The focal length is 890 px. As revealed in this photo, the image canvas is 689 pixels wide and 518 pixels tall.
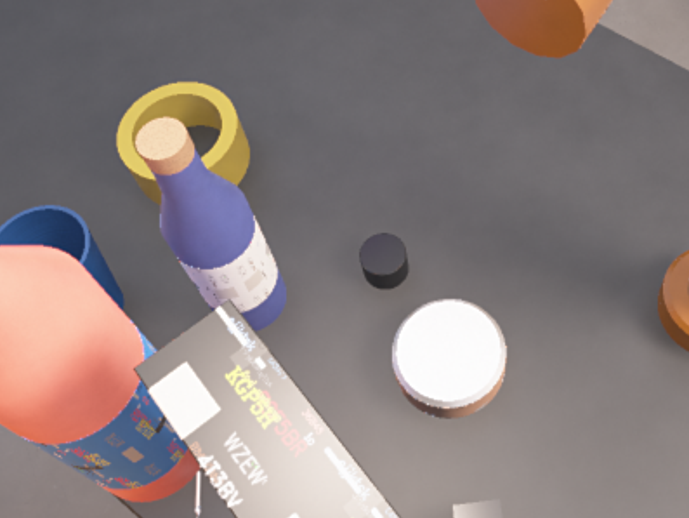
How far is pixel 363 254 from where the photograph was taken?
72.0cm

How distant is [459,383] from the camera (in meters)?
0.655

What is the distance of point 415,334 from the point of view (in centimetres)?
67.6

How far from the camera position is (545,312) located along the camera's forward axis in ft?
2.317

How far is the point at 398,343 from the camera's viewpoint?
0.675m

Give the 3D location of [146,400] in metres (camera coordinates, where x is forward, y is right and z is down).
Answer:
(0.576, -0.119, 0.085)

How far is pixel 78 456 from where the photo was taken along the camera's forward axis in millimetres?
575

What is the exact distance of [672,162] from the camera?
750 millimetres

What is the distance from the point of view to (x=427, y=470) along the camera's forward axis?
666mm

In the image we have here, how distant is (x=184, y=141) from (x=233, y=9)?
15.58 inches

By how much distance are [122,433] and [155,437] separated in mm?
39

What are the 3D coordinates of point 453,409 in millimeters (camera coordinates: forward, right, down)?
(655, 80, 109)
